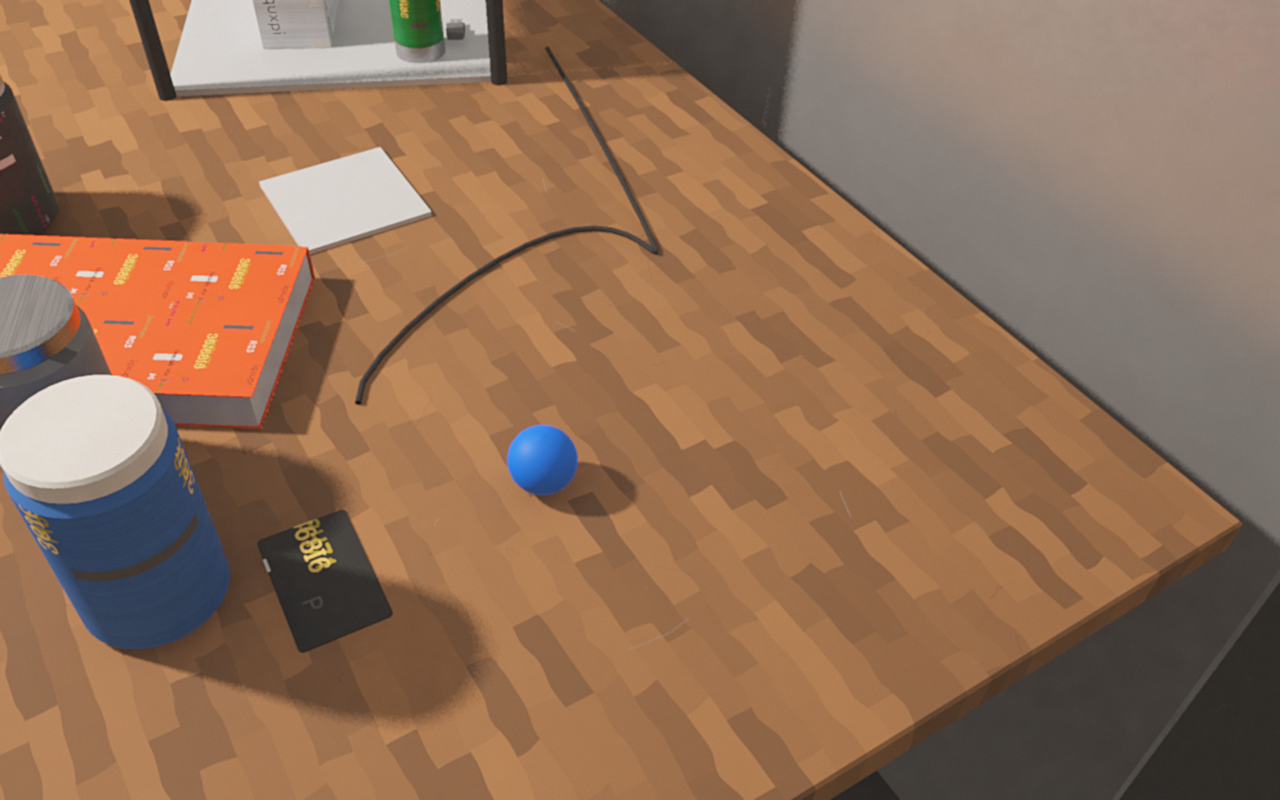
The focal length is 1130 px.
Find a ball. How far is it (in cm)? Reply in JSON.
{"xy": [542, 460], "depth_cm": 66.6}
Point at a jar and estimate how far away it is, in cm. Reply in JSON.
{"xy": [115, 509], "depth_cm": 53.1}
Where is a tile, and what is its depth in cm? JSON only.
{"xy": [344, 200], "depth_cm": 89.6}
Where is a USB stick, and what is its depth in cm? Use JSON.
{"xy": [455, 29], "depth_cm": 107.4}
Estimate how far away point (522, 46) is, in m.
1.086
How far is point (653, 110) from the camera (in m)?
1.012
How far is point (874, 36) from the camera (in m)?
0.957
